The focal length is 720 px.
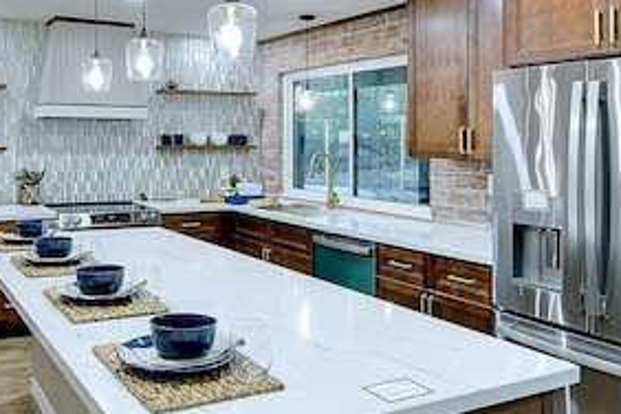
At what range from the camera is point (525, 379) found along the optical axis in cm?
162

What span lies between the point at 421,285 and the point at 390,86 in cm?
195

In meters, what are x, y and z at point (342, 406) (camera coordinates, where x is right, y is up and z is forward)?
(0.06, -0.39, 1.40)

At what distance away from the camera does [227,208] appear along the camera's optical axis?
587 centimetres

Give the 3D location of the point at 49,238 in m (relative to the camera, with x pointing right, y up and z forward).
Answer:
(-1.04, -0.13, 2.76)

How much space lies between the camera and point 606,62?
9.17 feet

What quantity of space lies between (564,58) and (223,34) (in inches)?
58.5

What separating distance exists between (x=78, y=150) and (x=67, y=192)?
362mm

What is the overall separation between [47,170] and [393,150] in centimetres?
275

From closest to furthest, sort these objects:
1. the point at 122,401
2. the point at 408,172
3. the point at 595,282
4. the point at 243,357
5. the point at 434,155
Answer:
1. the point at 122,401
2. the point at 243,357
3. the point at 595,282
4. the point at 434,155
5. the point at 408,172

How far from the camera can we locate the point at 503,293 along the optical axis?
10.6 ft

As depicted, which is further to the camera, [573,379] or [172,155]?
[172,155]

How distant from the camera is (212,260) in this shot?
297 centimetres

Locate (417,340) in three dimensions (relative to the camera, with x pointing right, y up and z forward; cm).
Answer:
(27, -35, 192)

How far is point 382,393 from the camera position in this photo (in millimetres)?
1488

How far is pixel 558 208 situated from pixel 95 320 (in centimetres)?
190

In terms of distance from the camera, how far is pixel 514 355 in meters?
1.80

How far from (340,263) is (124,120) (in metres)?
2.49

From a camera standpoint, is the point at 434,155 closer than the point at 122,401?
No

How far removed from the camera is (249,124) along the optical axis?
6.69 m

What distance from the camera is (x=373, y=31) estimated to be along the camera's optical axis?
17.6 ft

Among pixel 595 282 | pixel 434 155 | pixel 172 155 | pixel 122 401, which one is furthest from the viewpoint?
pixel 172 155

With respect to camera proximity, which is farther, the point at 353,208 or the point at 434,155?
the point at 353,208
